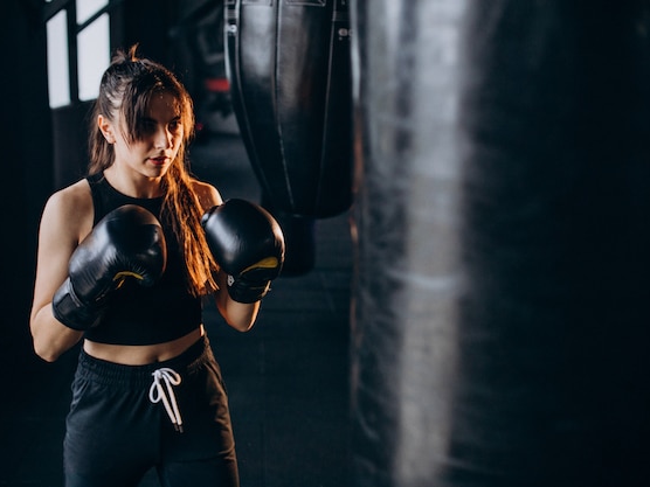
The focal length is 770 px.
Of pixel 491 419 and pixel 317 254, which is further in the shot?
pixel 317 254

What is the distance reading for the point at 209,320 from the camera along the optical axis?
479 centimetres

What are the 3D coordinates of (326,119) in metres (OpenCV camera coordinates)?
(0.01, -0.42, 2.64)

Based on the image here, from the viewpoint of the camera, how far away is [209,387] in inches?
62.4

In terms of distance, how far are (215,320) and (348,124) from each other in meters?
2.43

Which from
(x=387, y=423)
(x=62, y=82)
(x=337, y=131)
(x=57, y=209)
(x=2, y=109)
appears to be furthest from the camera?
(x=62, y=82)

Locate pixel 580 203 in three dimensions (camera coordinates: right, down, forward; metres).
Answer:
(0.28, -0.04, 0.84)

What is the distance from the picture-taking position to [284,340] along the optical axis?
4454 mm

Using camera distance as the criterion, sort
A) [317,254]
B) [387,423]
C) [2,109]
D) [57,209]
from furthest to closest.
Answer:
1. [317,254]
2. [2,109]
3. [57,209]
4. [387,423]

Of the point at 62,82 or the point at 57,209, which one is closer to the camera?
the point at 57,209

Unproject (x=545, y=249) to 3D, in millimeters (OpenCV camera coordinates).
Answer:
(241, 6, 846)

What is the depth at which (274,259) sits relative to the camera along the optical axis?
4.98 feet

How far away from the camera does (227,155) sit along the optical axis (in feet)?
37.4

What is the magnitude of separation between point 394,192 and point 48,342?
2.87ft

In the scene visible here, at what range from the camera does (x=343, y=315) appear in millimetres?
4975

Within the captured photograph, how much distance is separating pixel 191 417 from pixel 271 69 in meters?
1.41

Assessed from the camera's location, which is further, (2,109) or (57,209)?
(2,109)

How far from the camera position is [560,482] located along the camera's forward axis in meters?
0.89

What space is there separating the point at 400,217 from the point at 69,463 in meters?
0.96

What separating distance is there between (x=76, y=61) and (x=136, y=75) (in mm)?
3804

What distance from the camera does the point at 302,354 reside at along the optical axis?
4.23 m

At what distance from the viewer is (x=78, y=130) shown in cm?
478

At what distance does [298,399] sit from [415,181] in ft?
9.33
